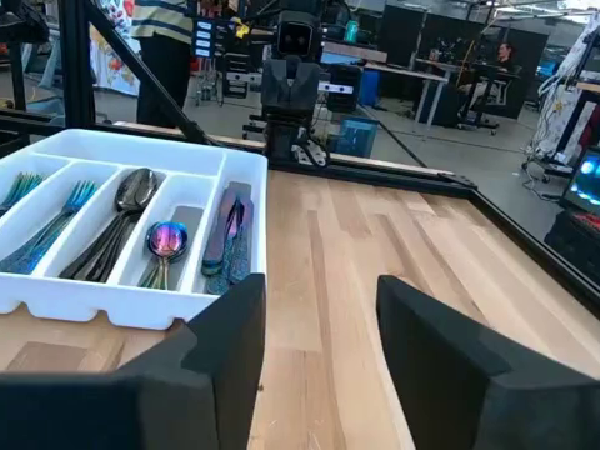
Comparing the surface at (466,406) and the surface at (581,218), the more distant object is the surface at (581,218).
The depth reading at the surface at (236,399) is 6.9 centimetres.
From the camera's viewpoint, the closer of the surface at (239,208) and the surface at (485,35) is the surface at (239,208).
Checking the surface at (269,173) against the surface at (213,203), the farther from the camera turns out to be the surface at (269,173).
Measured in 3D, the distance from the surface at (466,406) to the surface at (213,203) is 41.6 centimetres.
